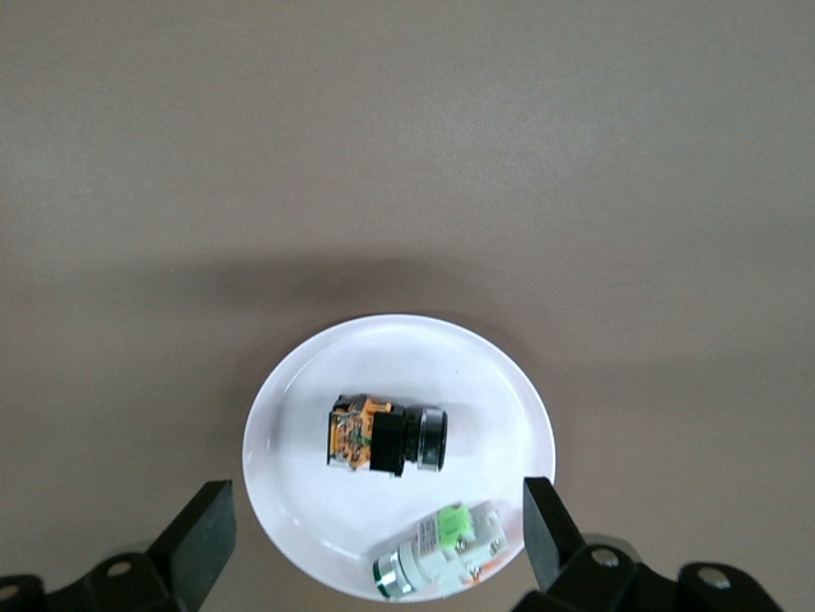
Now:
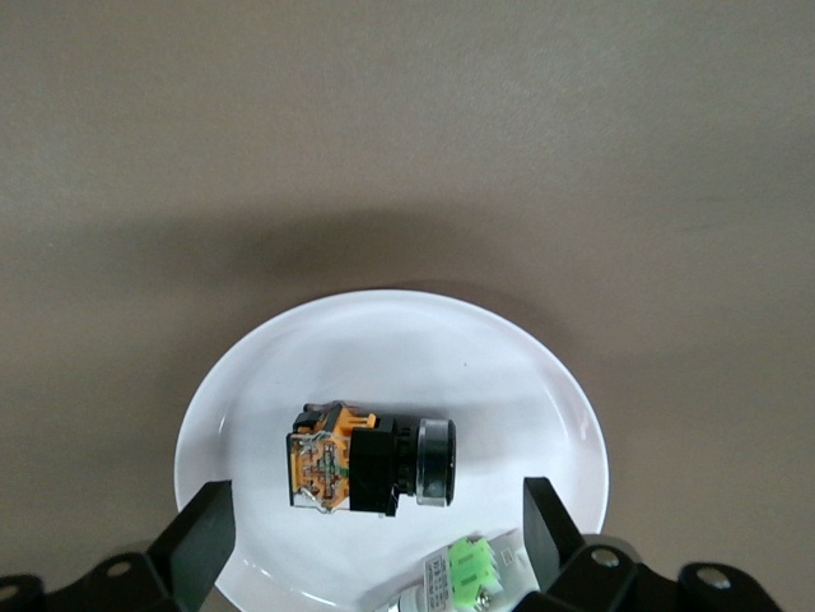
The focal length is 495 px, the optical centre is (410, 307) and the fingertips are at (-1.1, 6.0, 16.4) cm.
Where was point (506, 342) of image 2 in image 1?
[488, 358]
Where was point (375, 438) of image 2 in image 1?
[390, 418]
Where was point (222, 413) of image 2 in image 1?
[280, 399]
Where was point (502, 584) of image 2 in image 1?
[476, 536]
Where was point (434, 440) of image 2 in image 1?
[432, 423]
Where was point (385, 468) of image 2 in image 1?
[396, 440]
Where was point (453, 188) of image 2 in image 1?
[452, 246]
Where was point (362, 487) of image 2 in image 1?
[379, 453]
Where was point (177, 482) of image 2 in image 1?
[244, 446]
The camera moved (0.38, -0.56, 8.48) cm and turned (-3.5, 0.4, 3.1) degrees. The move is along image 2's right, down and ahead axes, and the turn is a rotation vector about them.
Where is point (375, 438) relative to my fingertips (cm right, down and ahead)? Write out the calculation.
Match in image 1: (390, 418)
Lens distortion: small
With the camera's turn undone = (390, 418) rotated by (3.5, -0.4, -3.1) degrees = (392, 388)
Parallax in y = 388 - 438 = -50 px
Pixels from centre = 388 - 307 = 81 px
Depth = (focal length * move down - pixels from centre * move ahead) / parallax = (495 * (-0.56) - 81 * 8.48) / (-50) = (-277.2 - 686.88) / (-50) = -964.08 / (-50) = 19.3 cm
Right of the camera = (x - centre x) * depth / focal length = (375 - 410) * 19.3 / 495 = -1.4 cm
Down from the camera = (y - centre y) * depth / focal length = (438 - 307) * 19.3 / 495 = 5.1 cm
Offset = (right, down, depth) - fingertips = (-1.4, 5.1, 19.3) - (-1.1, 6.0, 16.4) = (-0.3, -0.9, 2.9) cm
Would closing now pinch that exact spot? no
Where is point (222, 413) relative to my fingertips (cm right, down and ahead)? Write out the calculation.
Match in image 1: (280, 399)
Lens distortion: small
With the camera's turn undone = (280, 399) rotated by (3.5, -0.4, -3.1) degrees = (282, 375)
Parallax in x = 282 - 222 = 60 px
Pixels from centre = 282 - 410 = -128 px
Depth = (focal length * move right - pixels from centre * move ahead) / parallax = (495 * 0.38 - (-128) * 8.48) / 60 = (188.1 - (-1085.44)) / 60 = 1273.54 / 60 = 21.2 cm
Right of the camera = (x - centre x) * depth / focal length = (222 - 410) * 21.2 / 495 = -8.1 cm
Down from the camera = (y - centre y) * depth / focal length = (413 - 307) * 21.2 / 495 = 4.5 cm
Offset = (right, down, depth) - fingertips = (-8.1, 4.5, 21.2) - (-1.1, 6.0, 16.4) = (-7.0, -1.5, 4.8) cm
Would closing now pinch that exact spot? no
